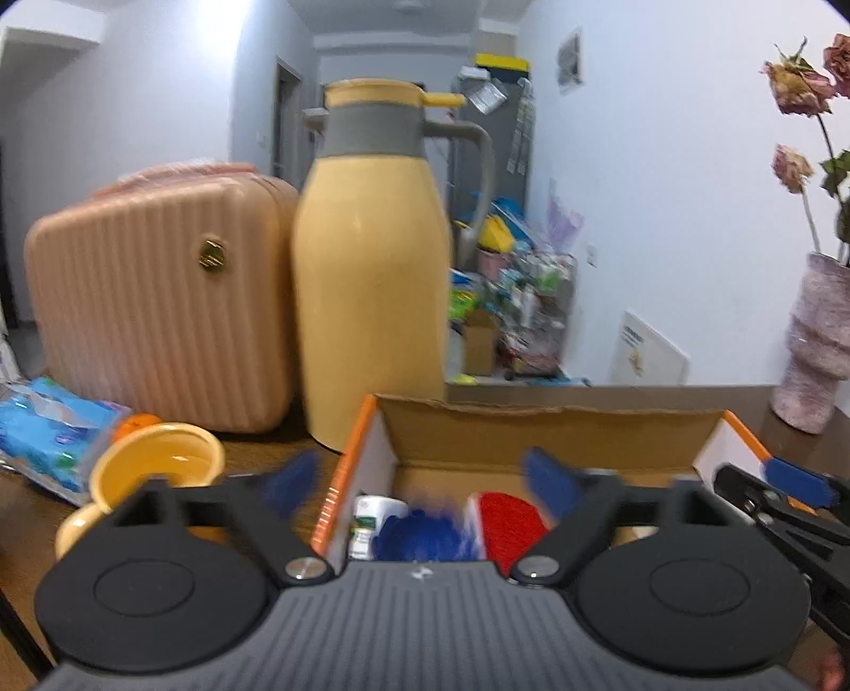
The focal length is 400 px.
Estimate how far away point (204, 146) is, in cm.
201.4
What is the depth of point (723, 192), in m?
0.76
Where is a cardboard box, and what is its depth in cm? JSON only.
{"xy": [408, 449], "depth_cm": 32.6}
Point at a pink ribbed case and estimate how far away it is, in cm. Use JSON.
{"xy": [146, 329], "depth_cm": 28.9}
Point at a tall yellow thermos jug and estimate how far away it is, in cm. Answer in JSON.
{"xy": [373, 234], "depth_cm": 28.2}
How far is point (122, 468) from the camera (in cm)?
20.8
